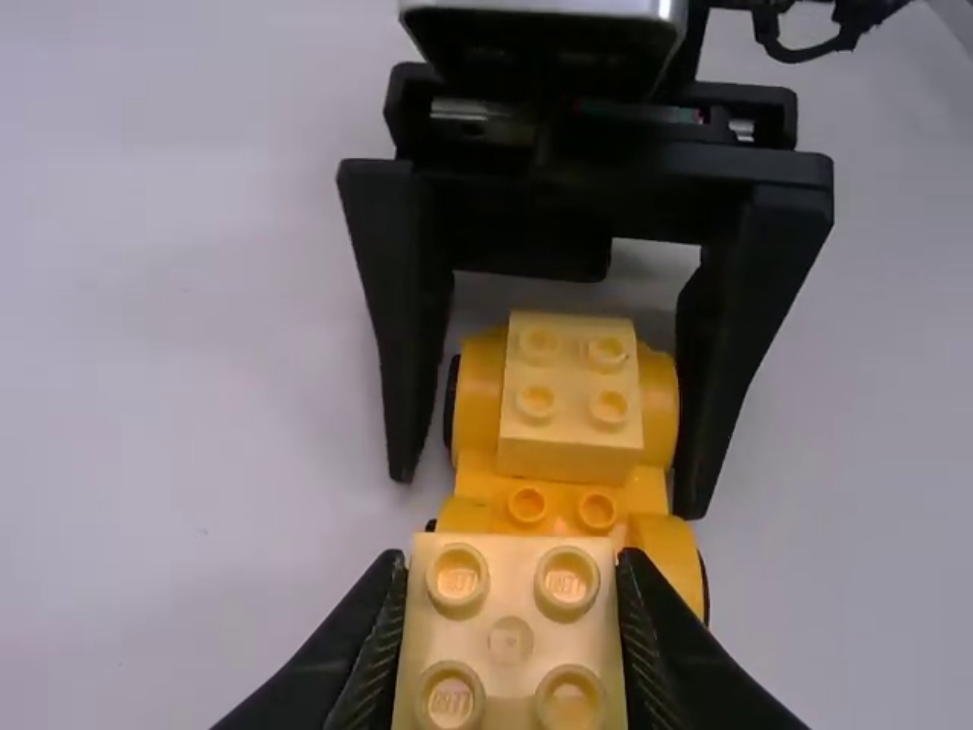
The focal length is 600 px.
fingertip distance (the pale yellow studded block at (511, 645)): 11 millimetres.
